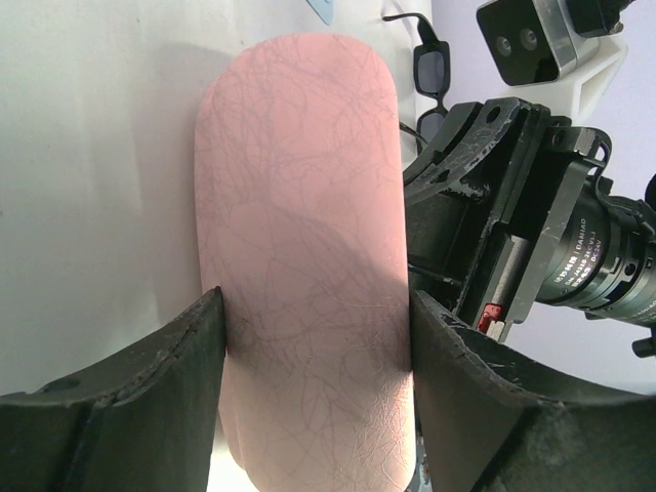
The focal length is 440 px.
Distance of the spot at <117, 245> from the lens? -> About 135mm
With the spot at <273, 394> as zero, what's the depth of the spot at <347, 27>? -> About 210mm
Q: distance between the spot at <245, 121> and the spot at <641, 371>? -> About 828mm
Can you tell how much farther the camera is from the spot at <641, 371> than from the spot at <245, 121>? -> About 582mm
